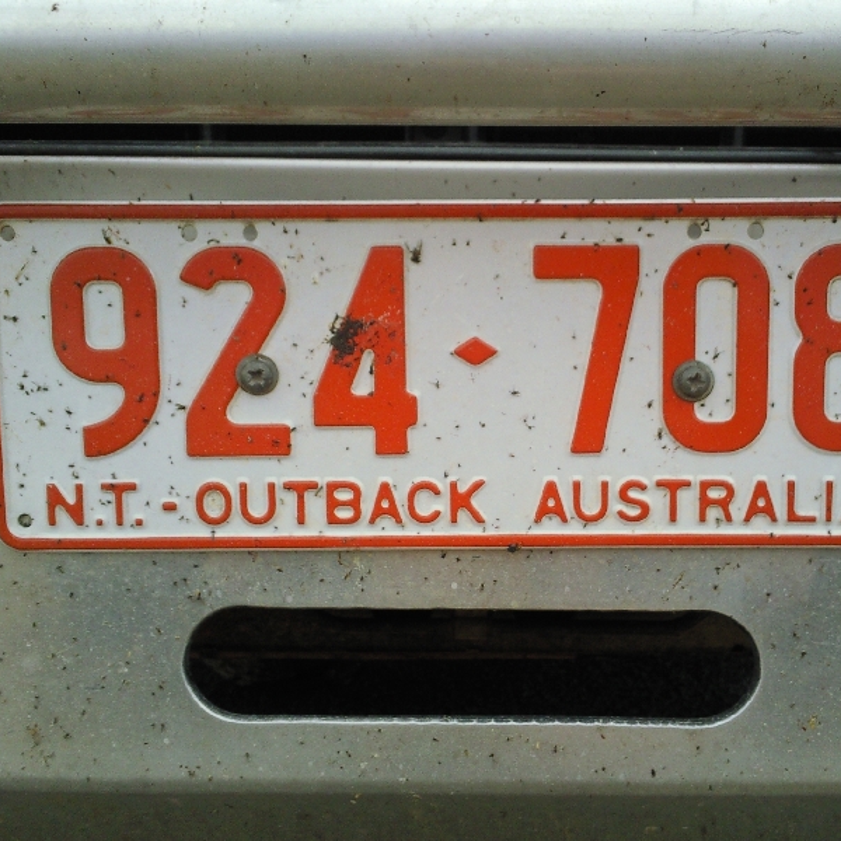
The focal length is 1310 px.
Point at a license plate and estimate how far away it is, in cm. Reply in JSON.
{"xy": [475, 376], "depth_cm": 49.7}
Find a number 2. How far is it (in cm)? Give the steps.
Pixel: (238, 346)
Edge pixels: (230, 453), (241, 248)
Apparent size = √((241 - 230)² + (453 - 248)²) = 205 px
Real size ≈ 7.8 cm
Depth = focal length · real size / apparent size = 1310 · 7.8 / 205 = 49.8 cm
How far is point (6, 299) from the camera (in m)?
0.497
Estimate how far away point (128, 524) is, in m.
0.506
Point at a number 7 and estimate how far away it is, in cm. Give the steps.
Pixel: (607, 324)
Edge pixels: (593, 244), (600, 452)
Apparent size = √((600 - 593)² + (452 - 244)²) = 208 px
Real size ≈ 7.8 cm
Depth = focal length · real size / apparent size = 1310 · 7.8 / 208 = 49.1 cm
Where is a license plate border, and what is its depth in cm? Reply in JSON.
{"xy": [481, 213], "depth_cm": 49.3}
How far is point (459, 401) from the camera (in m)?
0.499
